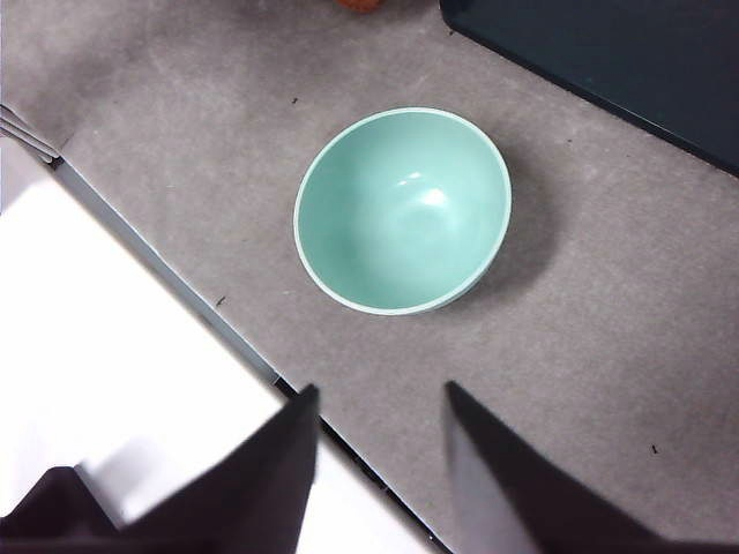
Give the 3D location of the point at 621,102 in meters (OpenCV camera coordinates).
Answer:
(0.145, -0.104, 0.313)

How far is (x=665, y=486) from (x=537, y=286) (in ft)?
0.386

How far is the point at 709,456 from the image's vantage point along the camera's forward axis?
0.835 ft

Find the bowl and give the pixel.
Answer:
(403, 208)

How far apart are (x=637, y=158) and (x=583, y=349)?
0.117 m

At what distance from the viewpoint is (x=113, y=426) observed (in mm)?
350

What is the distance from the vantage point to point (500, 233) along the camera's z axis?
0.884 feet

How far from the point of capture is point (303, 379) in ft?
1.062

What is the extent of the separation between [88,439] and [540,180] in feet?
1.120

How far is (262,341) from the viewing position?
339 millimetres

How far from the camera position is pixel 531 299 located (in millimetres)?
300

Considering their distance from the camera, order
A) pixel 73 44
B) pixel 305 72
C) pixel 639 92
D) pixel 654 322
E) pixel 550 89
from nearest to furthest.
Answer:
pixel 654 322 < pixel 639 92 < pixel 550 89 < pixel 305 72 < pixel 73 44

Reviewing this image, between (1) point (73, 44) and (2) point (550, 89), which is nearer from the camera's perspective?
(2) point (550, 89)

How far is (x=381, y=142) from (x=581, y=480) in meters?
0.218

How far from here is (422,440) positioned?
0.294 m

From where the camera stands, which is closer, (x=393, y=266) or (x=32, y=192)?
(x=393, y=266)

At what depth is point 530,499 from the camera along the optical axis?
75 mm

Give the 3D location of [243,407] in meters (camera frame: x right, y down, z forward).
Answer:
(-0.086, 0.084, 0.330)
